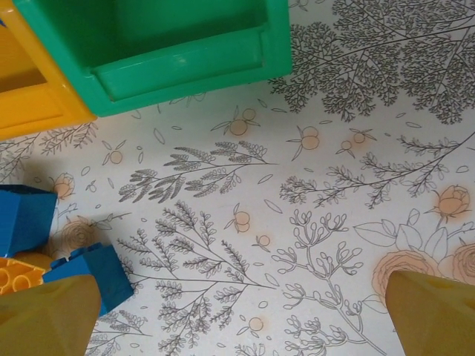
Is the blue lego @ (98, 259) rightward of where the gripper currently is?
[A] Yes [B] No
B
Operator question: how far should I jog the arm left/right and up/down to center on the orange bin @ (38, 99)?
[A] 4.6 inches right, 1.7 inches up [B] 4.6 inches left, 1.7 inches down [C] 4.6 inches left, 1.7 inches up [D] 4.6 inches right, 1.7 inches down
C
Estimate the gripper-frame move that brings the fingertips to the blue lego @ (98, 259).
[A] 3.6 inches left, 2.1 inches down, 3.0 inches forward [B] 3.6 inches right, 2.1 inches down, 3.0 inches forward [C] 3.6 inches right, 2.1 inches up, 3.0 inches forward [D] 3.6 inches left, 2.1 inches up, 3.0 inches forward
A
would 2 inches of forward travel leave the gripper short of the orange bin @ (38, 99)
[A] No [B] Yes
B
